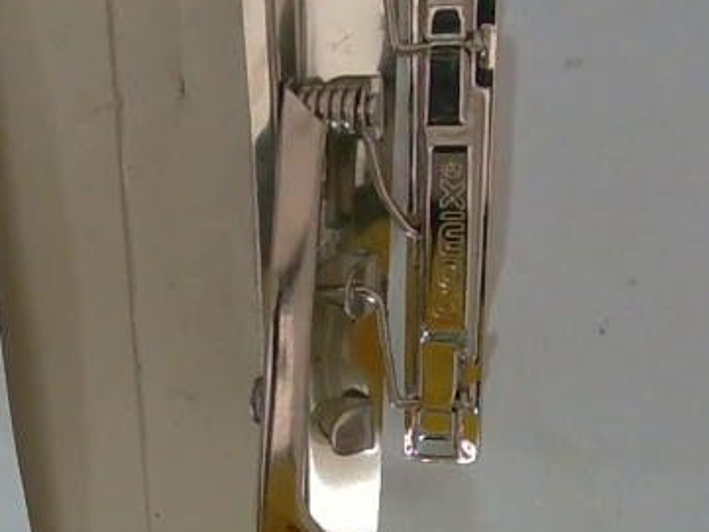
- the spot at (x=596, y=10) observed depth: 9.9 cm
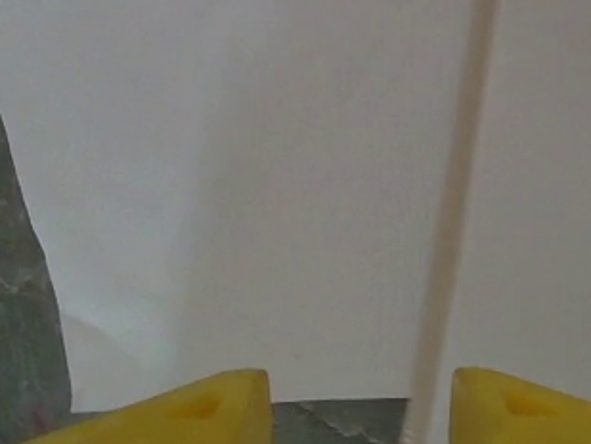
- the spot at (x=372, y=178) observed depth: 16.3 cm
